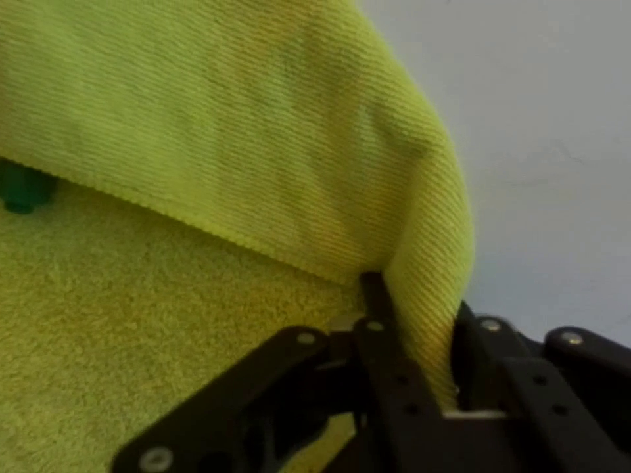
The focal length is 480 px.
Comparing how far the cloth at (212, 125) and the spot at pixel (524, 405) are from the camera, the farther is the cloth at (212, 125).
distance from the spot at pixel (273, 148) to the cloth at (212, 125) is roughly twenty millimetres
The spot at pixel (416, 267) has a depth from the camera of one hundred thirty-seven millimetres.
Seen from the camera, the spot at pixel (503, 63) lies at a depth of one hundred fifty-five millimetres.
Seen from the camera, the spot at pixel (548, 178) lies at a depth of one hundred fifty-nine millimetres.
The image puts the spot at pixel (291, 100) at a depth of one hundred forty-five millimetres.
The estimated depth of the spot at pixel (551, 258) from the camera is one hundred sixty-four millimetres.
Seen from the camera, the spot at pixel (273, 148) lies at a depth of one hundred fifty millimetres.
